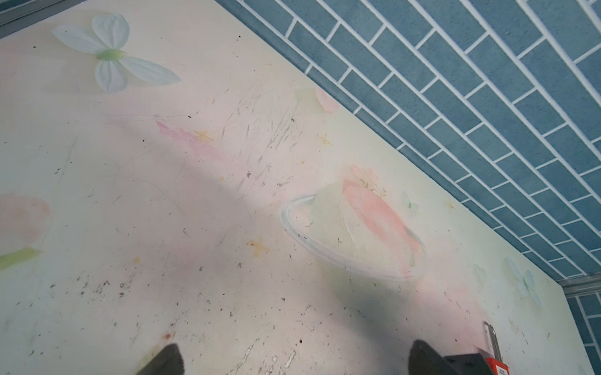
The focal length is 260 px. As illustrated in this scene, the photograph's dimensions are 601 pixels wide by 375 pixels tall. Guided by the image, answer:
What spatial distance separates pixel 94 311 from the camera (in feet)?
0.612

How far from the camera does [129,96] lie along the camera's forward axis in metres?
0.284

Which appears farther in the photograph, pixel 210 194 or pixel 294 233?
pixel 294 233

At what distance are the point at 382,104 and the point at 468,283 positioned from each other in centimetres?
34.8

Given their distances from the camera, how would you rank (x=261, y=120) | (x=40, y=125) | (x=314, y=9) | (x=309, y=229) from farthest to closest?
(x=314, y=9) → (x=261, y=120) → (x=309, y=229) → (x=40, y=125)

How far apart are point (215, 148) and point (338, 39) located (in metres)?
0.309

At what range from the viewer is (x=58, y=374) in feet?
0.532

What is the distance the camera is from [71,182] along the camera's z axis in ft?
0.715

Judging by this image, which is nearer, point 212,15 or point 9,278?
point 9,278

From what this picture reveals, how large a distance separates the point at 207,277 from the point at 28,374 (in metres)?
0.124

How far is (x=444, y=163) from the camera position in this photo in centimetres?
59.2

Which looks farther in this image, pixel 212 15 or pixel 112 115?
pixel 212 15

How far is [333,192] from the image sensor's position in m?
0.390

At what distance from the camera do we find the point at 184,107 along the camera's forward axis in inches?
12.47

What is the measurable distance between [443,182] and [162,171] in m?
0.594

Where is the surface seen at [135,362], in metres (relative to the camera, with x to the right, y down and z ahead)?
(-0.121, 0.120, 0.185)

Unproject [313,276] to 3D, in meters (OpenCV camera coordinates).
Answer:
(0.015, 0.098, 0.304)

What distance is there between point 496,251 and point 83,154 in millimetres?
743

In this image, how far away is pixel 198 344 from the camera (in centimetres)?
21.2

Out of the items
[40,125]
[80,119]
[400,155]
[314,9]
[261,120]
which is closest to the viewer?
[40,125]

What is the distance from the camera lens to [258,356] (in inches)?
9.15

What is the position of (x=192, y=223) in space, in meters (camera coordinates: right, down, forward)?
(-0.107, 0.034, 0.256)

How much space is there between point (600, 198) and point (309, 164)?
620 millimetres
